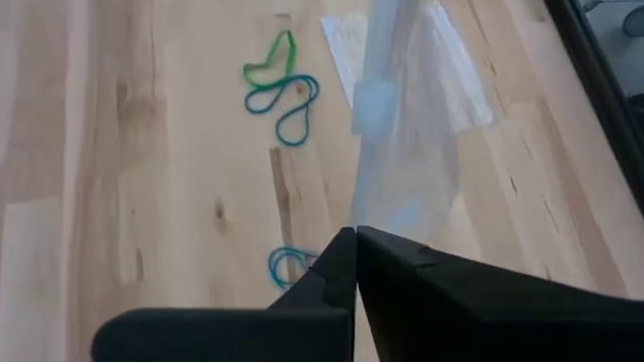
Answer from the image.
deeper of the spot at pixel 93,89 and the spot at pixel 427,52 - The spot at pixel 427,52.
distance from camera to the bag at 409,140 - 32.7cm.
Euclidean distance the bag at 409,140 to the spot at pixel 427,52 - 11.2cm.
